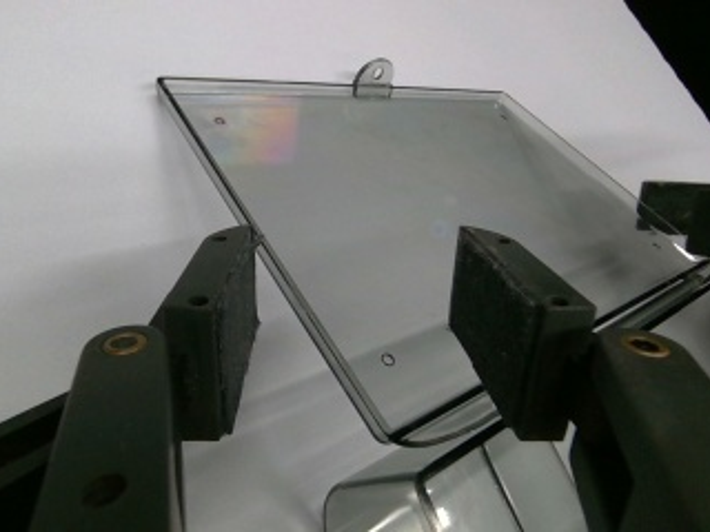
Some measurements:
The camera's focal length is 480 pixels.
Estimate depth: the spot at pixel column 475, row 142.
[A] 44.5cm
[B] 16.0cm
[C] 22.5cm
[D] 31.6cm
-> [C] 22.5cm
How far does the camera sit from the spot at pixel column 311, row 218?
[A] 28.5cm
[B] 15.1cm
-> [B] 15.1cm
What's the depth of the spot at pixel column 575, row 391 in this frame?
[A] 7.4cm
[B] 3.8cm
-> [A] 7.4cm
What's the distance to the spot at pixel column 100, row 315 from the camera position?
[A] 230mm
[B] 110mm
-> [B] 110mm
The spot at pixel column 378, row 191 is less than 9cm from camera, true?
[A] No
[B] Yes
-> [A] No
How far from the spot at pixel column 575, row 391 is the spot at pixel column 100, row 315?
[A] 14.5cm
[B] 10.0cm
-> [B] 10.0cm
